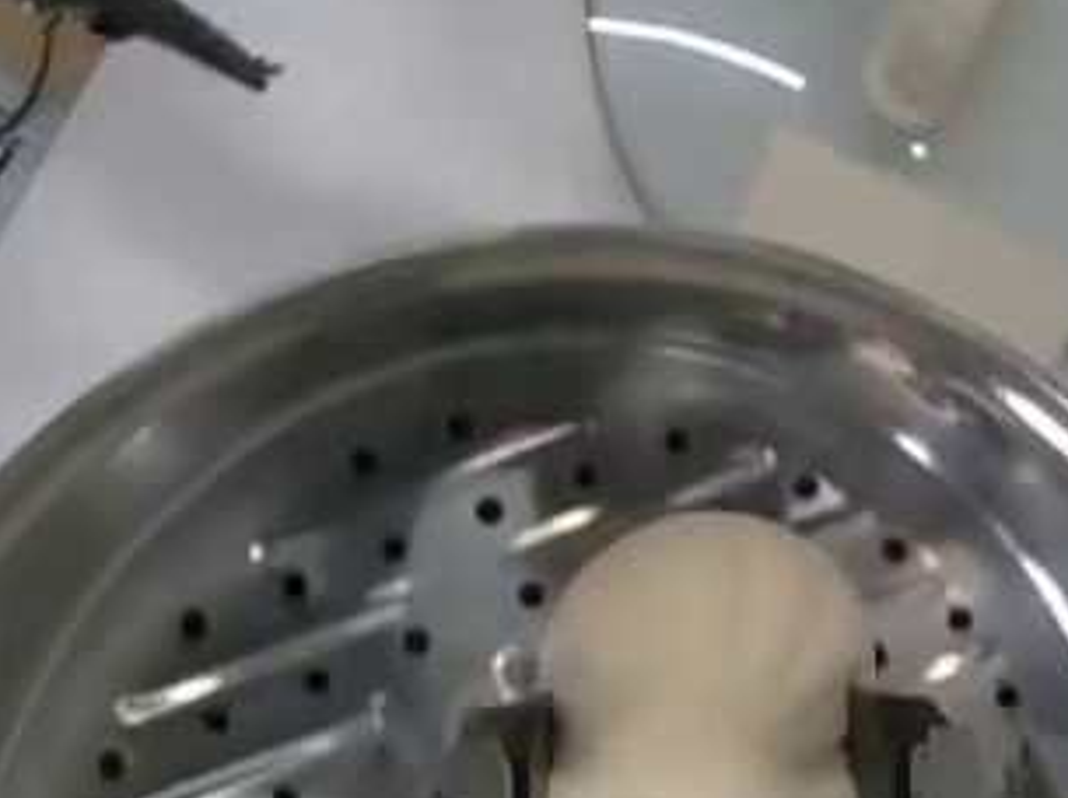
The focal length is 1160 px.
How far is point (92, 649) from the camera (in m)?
0.263
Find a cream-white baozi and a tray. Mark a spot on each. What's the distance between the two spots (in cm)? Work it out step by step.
Cream-white baozi: at (702, 631), depth ~ 23.5 cm
Tray: at (180, 722), depth ~ 27.1 cm
Difference across the image ~ 12.5 cm
Depth difference = 27.1 - 23.5 = 3.6 cm
Straight-line distance = sqrt(difference across the image**2 + depth difference**2) = sqrt(12.5**2 + 3.6**2) = 13.0 cm
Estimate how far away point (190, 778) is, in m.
0.270
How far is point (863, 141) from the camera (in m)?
0.457
